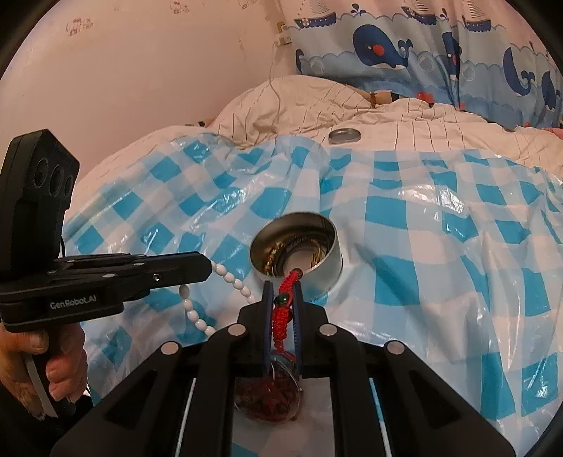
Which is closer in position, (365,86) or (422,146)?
(422,146)

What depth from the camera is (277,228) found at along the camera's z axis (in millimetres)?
278

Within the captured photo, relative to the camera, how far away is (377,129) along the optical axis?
58.9 cm

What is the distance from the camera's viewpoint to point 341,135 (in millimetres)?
604

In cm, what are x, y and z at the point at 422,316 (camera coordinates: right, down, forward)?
(12.3, 7.1, 15.1)

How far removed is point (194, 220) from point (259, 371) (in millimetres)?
336

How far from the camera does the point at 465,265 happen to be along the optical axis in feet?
0.502

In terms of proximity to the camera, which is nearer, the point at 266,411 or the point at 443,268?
the point at 266,411

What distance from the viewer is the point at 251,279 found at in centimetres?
26.9

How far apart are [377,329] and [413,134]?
607mm

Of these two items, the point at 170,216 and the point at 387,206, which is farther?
the point at 170,216

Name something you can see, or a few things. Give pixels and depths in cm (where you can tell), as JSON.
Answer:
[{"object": "white beads", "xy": [229, 280]}, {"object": "tin", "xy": [299, 246], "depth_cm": 28.1}, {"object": "red braided cord bracelet", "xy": [284, 306]}]

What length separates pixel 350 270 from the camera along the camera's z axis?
0.237 metres

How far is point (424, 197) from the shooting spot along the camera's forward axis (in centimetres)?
26.4

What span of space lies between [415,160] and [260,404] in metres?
0.511

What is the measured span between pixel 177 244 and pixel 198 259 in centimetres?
22.8

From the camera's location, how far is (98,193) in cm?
31.0

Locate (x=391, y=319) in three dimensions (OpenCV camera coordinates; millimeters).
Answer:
(101, 78, 172)
